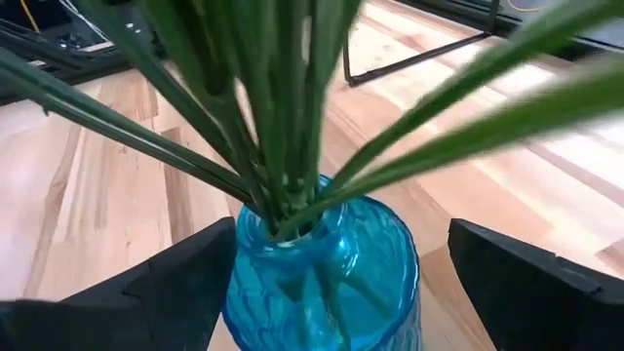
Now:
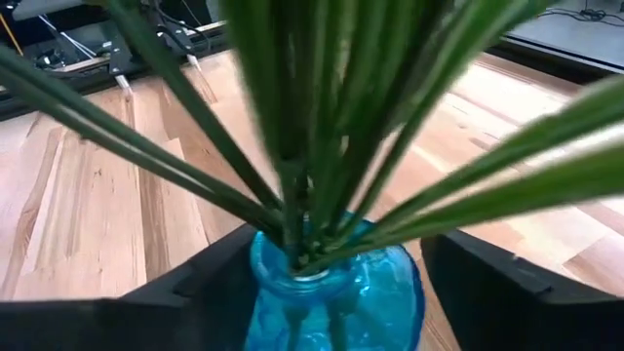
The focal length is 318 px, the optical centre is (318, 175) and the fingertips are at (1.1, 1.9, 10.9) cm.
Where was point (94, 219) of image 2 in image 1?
[120, 195]
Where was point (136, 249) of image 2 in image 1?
[163, 225]
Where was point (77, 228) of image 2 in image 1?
[105, 203]
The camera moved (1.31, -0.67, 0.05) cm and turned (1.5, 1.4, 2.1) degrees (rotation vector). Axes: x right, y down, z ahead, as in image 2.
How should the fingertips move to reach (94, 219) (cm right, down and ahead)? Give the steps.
In image 1: (120, 195)
Lens distortion: small
Without the rotation = (120, 195) rotated by (-1.5, -1.4, -2.1) degrees = (110, 211)
Disparity in x = 110 - 94 = 16 px
Pixels from centre = 110 - 318 = -208 px
Depth = (focal length * move right - pixels from centre * move ahead) / disparity = (318 * 1.31 - (-208) * 0.05) / 16 = (416.58 - (-10.4)) / 16 = 426.98 / 16 = 26.7 cm
Right of the camera ≈ -19.1 cm
Down from the camera ≈ 3.7 cm
Offset = (right, down, depth) - fingertips = (-19.1, 3.7, 26.7) - (1.1, 1.9, 10.9) = (-20.2, 1.8, 15.8) cm
Between the fingers? no
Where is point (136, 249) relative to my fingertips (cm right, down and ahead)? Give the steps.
In image 1: (163, 225)
Lens distortion: small
Without the rotation = (163, 225) rotated by (-1.5, -1.4, -2.1) degrees = (155, 240)
Disparity in x = 155 - 136 = 19 px
Pixels from centre = 155 - 318 = -163 px
Depth = (focal length * move right - pixels from centre * move ahead) / disparity = (318 * 1.31 - (-163) * 0.05) / 19 = (416.58 - (-8.15)) / 19 = 424.73 / 19 = 22.4 cm
Right of the camera = (x - centre x) * depth / focal length = (136 - 318) * 22.4 / 318 = -12.8 cm
Down from the camera = (y - centre y) * depth / focal length = (249 - 175) * 22.4 / 318 = 5.2 cm
Offset = (right, down, depth) - fingertips = (-12.8, 5.2, 22.4) - (1.1, 1.9, 10.9) = (-13.9, 3.3, 11.5) cm
Between the fingers? no
